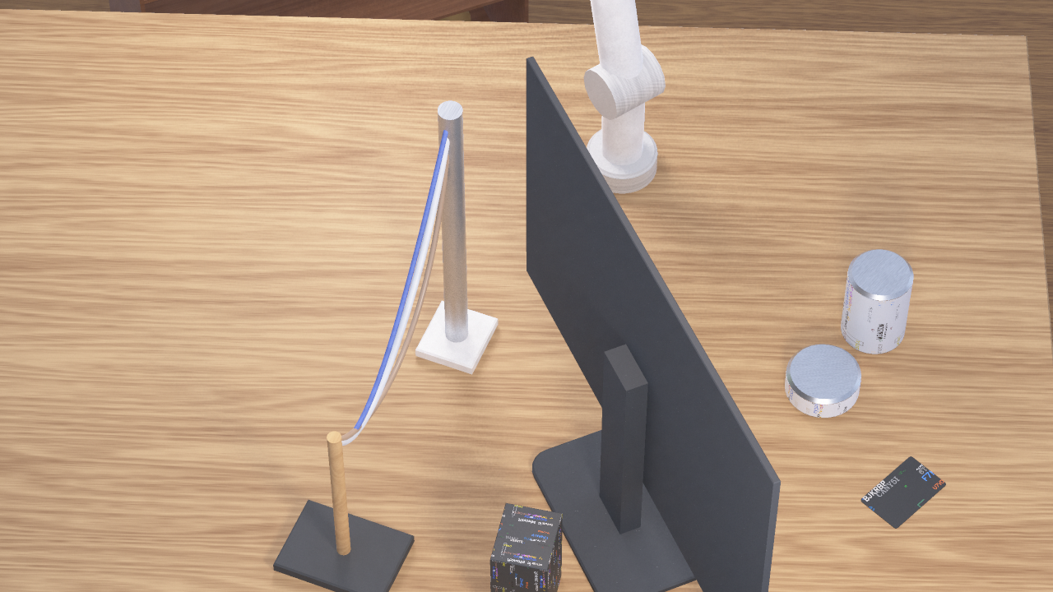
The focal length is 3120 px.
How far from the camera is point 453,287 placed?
350.0 cm

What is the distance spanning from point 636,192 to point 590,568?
54.2cm

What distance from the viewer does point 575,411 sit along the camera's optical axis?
3542mm

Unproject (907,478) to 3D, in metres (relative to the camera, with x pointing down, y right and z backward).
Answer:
(0.205, 0.426, -3.484)

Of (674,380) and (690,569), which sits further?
(690,569)

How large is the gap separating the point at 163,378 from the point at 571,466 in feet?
1.586

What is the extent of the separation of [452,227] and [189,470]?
409 millimetres

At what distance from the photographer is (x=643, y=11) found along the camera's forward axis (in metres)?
5.112

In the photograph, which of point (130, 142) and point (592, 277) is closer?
point (592, 277)

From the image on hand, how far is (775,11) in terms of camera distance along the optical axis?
511.1cm

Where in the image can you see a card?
(903, 492)

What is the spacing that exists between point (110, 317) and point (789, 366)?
0.788 m

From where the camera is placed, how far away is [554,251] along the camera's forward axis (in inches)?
134.15

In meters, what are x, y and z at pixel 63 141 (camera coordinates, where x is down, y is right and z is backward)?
(-0.188, -0.562, -3.787)

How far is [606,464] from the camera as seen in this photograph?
3385 millimetres

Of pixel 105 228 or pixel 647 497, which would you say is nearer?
pixel 647 497

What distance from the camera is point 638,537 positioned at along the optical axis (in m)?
3.426

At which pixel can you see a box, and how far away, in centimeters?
(527, 551), 328.1 centimeters

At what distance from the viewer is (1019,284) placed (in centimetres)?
365.2
